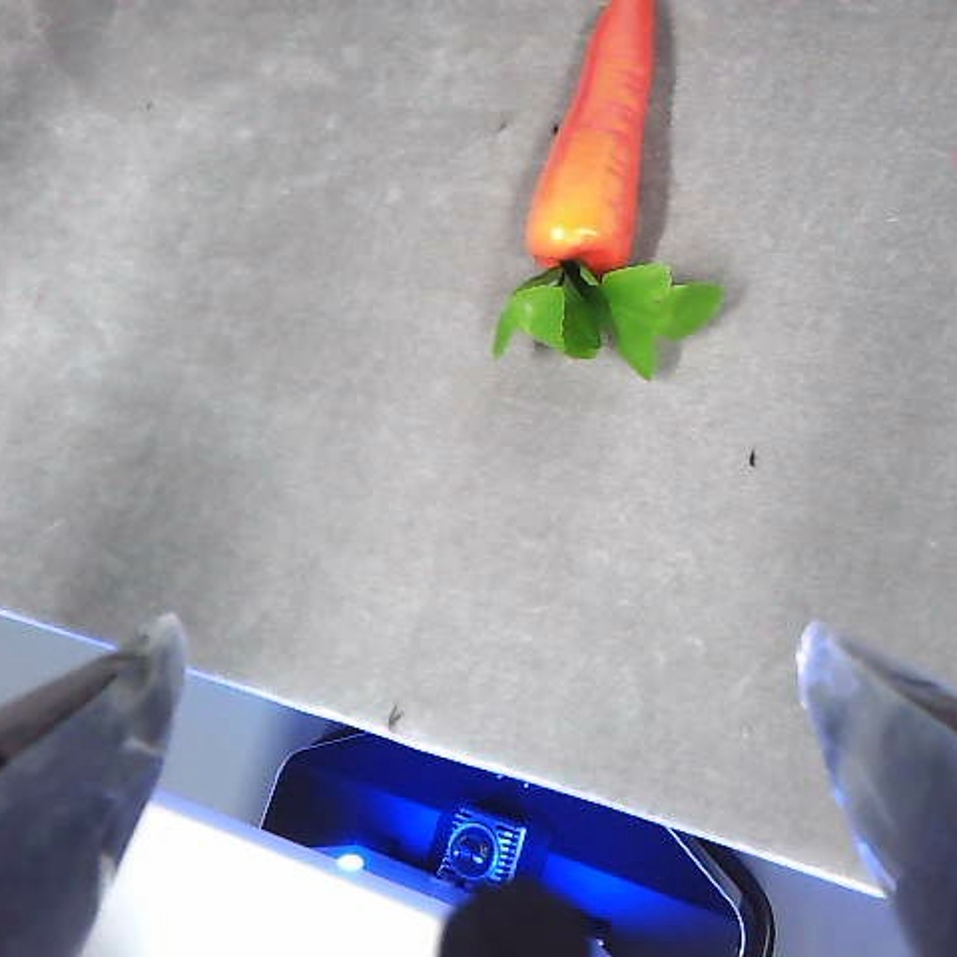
(1) how far in front of the tool tip is the carrot at 599,140, along the approach
Solution: Approx. 241 millimetres.
(2) Sideways adjustment for the carrot at 599,140?
Solution: For the carrot at 599,140: 37 millimetres to the right.
(3) Quick one: in the hand's frame, is the carrot at 599,140 up or down from the tool line, and how far?
Solution: Around 68 millimetres up, I think.
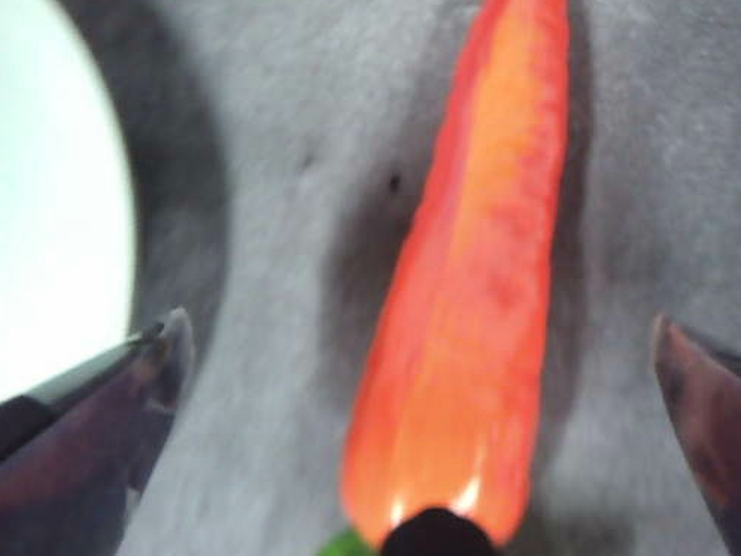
(4) how far in front of the tool tip is the carrot, along the approach
Solution: Approx. 8 millimetres.
(5) Sideways adjustment for the carrot?
Solution: For the carrot: 10 millimetres to the right.
(6) Quick one: in the hand's frame, is the carrot up or down from the tool line, and how far?
Solution: Around 10 millimetres up, I think.
